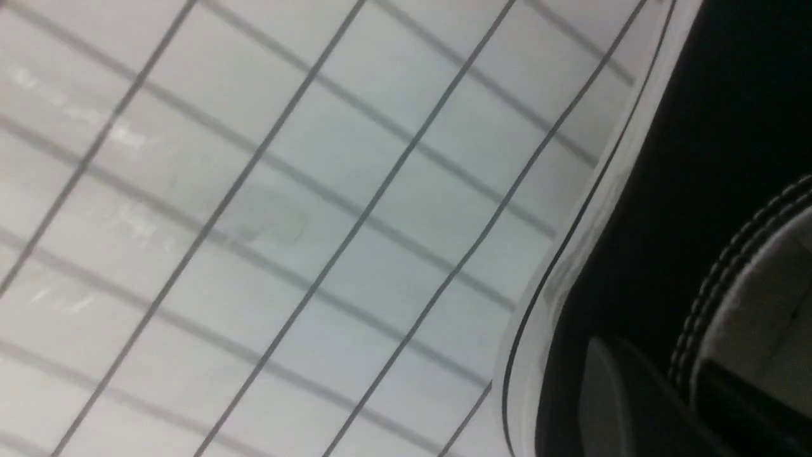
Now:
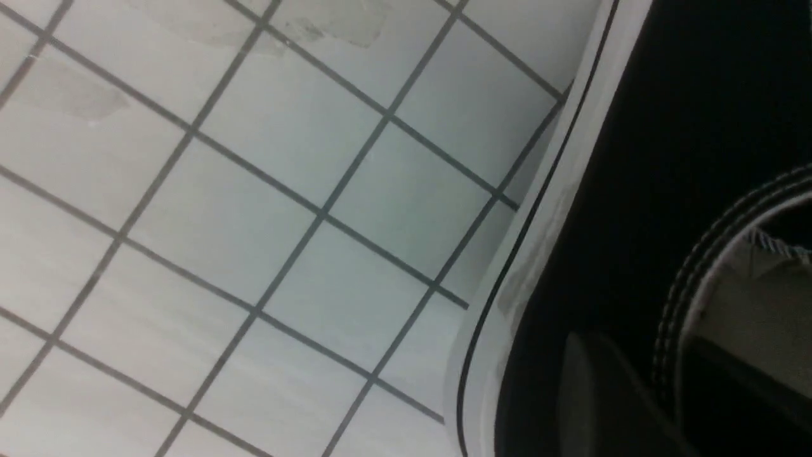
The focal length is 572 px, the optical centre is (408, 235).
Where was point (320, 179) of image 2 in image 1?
[256, 340]
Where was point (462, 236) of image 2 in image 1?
[374, 378]
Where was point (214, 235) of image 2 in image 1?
[169, 388]
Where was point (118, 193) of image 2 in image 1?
[92, 361]
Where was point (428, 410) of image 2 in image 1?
out of view
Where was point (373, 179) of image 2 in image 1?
[300, 338]
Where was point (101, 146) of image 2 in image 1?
[78, 326]
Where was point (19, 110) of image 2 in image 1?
[13, 303]
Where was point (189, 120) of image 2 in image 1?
[149, 303]
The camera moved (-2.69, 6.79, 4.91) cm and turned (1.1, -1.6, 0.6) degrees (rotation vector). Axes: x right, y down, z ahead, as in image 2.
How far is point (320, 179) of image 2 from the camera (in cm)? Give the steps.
In image 1: (256, 340)
Lens distortion: small
Without the rotation = (256, 340) rotated by (-1.1, 1.6, -0.6) degrees = (274, 352)
Parallax in y = 352 - 179 = 173 px
Pixels from centre = 352 - 235 = 117 px
Depth = (focal length * move down - pixels from centre * move ahead) / parallax = (572 * 6.79 - 117 * 4.91) / 173 = (3883.88 - 574.47) / 173 = 3309.41 / 173 = 19.1 cm
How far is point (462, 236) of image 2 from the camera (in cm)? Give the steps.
In image 1: (374, 378)
Lens distortion: small
Without the rotation = (374, 378) rotated by (-1.1, 1.6, -0.6) degrees = (391, 390)
Parallax in y = 390 - 236 = 154 px
Pixels from centre = 390 - 235 = 155 px
Depth = (focal length * move down - pixels from centre * move ahead) / parallax = (572 * 6.79 - 155 * 4.91) / 154 = (3883.88 - 761.05) / 154 = 3122.83 / 154 = 20.3 cm
